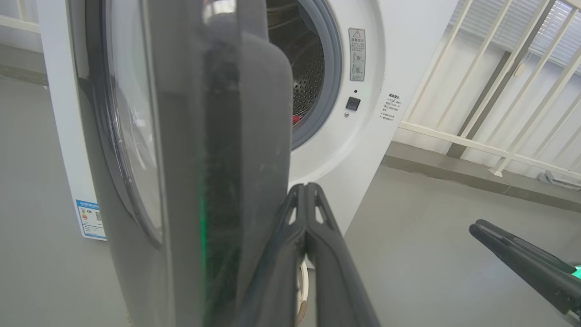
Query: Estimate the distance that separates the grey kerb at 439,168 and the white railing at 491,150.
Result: 0.38 m
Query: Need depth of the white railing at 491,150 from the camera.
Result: 1.46 m
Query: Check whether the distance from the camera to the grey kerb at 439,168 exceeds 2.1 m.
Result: no
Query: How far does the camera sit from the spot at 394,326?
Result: 0.61 m
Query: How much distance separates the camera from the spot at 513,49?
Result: 1.21 m
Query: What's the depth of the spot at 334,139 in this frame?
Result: 0.49 m
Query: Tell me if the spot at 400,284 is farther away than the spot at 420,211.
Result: no
